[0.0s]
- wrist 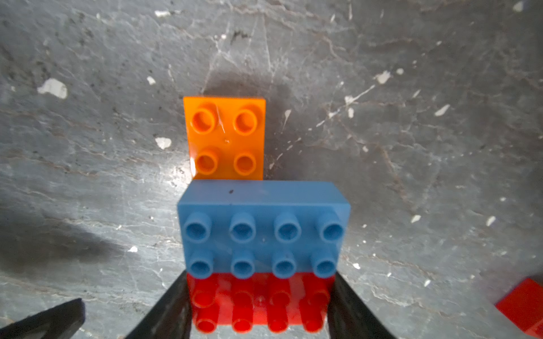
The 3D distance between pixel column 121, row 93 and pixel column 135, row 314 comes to 5 in.
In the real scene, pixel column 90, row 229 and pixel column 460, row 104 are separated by 8 in, point to point.
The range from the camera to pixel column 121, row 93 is 3 in.
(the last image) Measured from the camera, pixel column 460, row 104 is 4 in away.
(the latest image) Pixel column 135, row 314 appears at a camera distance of 5 in.
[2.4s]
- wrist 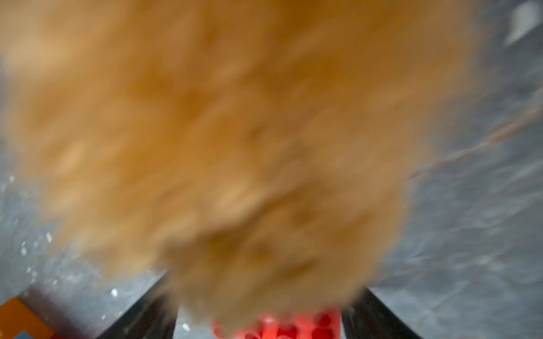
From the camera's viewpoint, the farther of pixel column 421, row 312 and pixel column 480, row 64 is pixel column 421, row 312.
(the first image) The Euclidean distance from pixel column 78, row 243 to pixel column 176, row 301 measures 3 in.
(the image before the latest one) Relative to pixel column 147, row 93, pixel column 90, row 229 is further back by 1 in.
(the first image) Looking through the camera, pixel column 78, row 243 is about 4 in away.
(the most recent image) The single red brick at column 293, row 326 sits 3 in from the camera.
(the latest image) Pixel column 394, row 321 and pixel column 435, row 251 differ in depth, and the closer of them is pixel column 394, row 321.
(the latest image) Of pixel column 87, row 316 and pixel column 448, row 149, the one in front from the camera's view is pixel column 448, row 149.
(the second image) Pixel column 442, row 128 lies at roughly 3 in from the camera.
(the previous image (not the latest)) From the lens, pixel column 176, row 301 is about 3 in away.
